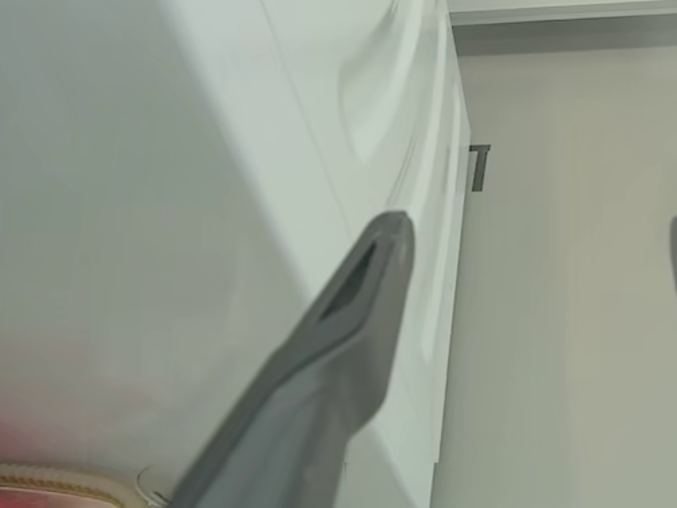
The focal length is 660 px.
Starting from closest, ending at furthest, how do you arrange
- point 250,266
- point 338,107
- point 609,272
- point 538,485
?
point 250,266 < point 338,107 < point 538,485 < point 609,272

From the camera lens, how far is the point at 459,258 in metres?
0.595

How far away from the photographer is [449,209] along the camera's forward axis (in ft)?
1.872

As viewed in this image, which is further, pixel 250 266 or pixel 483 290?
pixel 483 290

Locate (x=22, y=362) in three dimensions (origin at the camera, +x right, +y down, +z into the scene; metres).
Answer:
(-0.134, 0.045, 0.336)

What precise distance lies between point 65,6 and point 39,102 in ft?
0.124

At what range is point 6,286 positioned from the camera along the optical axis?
29.4 cm

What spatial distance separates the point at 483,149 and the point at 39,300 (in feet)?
1.668

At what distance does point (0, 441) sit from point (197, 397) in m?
0.124

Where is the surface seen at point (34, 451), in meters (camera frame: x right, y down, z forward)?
(-0.153, 0.100, 0.403)

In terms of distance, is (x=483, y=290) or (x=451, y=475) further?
(x=483, y=290)

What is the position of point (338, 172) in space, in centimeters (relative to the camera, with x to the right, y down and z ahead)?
(0.0, -3.6, 30.1)

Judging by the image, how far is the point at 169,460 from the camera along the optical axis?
15.55 inches

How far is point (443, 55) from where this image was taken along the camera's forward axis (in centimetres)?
56.4

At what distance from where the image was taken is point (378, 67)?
0.374 meters

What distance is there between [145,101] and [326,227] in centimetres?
9.8

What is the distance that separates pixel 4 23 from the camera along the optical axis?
7.90 inches

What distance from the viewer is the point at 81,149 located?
23.2 cm

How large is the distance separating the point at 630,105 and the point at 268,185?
1.957ft

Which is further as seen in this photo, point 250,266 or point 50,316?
point 50,316

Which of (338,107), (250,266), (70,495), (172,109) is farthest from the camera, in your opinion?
(70,495)

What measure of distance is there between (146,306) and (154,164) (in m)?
0.079

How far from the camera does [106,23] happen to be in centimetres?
19.4
